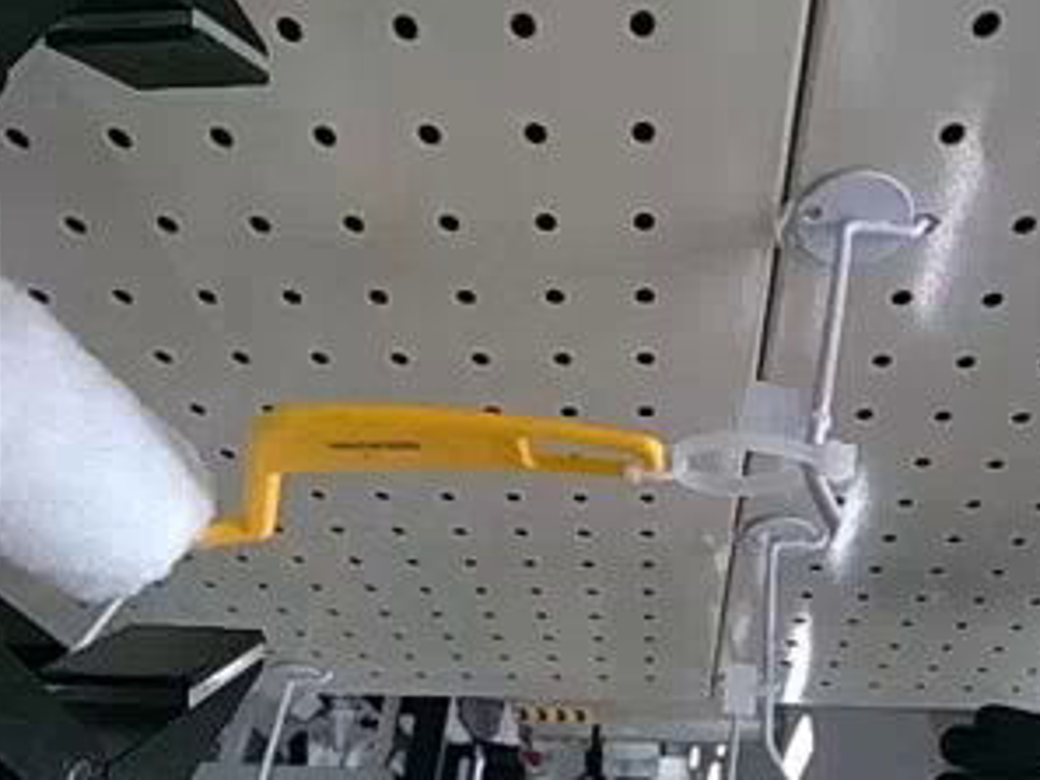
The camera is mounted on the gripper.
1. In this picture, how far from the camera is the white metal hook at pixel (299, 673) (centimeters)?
47.4 cm
